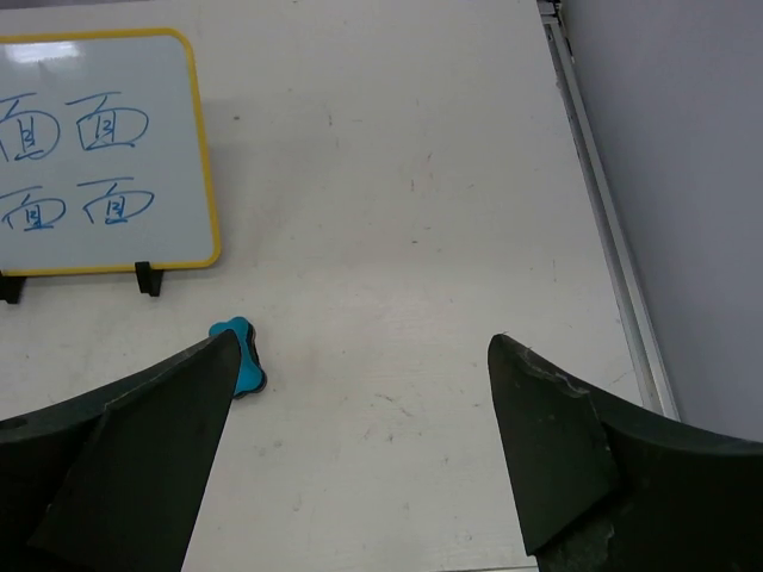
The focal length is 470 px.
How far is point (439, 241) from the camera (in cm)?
48.4
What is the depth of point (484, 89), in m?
0.558
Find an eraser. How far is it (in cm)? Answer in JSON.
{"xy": [249, 378], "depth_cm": 41.5}
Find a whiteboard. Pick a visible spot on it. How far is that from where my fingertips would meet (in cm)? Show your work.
Where the fingertips would meet: pixel (362, 345), depth: about 14.9 cm
Whiteboard: pixel (95, 156), depth: about 42.5 cm
Ahead = object depth - fingertip depth = 42.5 - 14.9 = 27.6 cm
Right of the fingertips: about -25.6 cm
Down from the fingertips: about -14.2 cm
Distance = sqrt(ahead^2 + right^2 + down^2) = sqrt(27.6^2 + (-25.6)^2 + (-14.2)^2) = 40.2 cm
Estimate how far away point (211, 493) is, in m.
0.400
